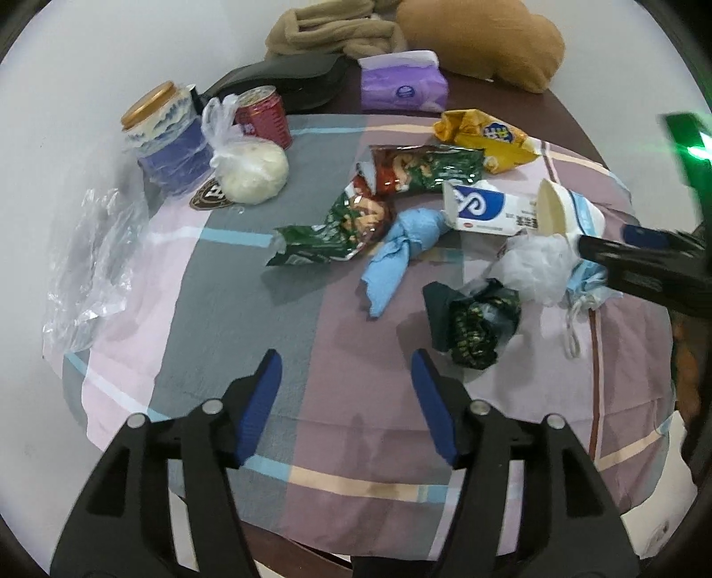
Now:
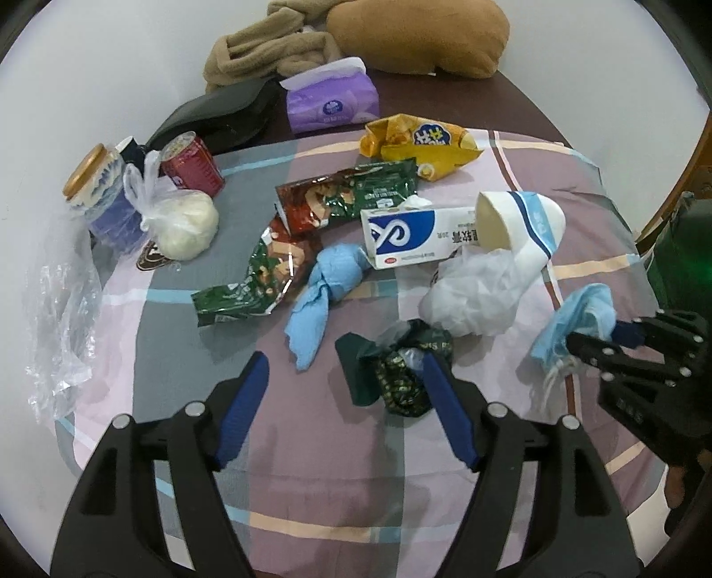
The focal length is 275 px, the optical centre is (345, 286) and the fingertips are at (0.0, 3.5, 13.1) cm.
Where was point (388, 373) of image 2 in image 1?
[467, 322]
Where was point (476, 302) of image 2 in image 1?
[540, 272]
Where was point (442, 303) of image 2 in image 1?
[513, 269]
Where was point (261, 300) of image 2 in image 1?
[344, 245]
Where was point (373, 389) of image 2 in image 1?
[451, 336]
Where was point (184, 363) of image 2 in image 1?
[239, 304]
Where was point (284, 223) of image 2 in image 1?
[367, 181]
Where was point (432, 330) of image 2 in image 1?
[505, 289]
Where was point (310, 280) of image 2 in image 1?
[388, 236]
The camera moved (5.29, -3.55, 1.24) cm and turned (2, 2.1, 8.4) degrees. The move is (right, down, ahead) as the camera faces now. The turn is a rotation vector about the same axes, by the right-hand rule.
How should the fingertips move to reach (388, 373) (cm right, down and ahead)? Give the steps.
In image 1: (467, 322)
Lens distortion: too large to triangulate
Depth by eye ≈ 15.9 cm
Right of the camera ≈ 2.6 cm
Down from the camera ≈ 5.3 cm
From the fingertips = (right, down, depth) - fingertips = (2.6, 5.3, 15.9) - (0.0, 3.5, 13.1) = (2.6, 1.8, 2.8) cm
Between the fingers? no
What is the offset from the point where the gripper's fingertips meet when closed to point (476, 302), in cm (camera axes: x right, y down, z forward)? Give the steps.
In image 1: (540, 272)
Lens distortion: too large to triangulate
Depth by eye ≈ 16.0 cm
Right of the camera ≈ 8.3 cm
Down from the camera ≈ 1.0 cm
From the fingertips = (right, down, depth) - fingertips = (8.3, 1.0, 16.0) - (0.0, 3.5, 13.1) = (8.3, -2.5, 2.9) cm
Between the fingers? no
